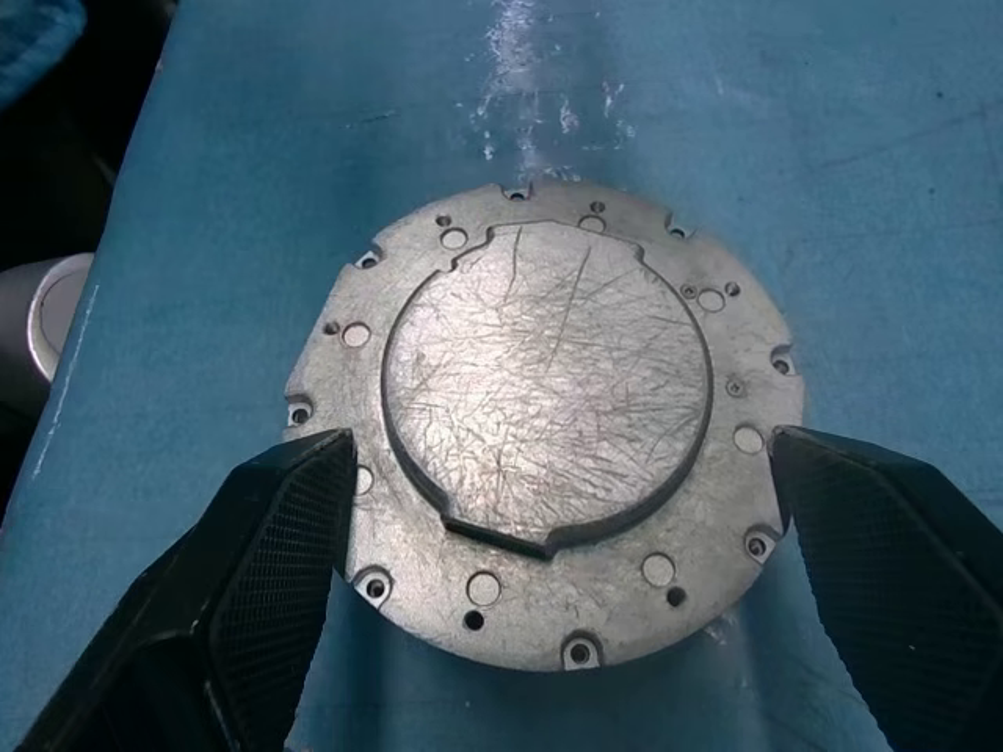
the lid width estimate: 81 mm
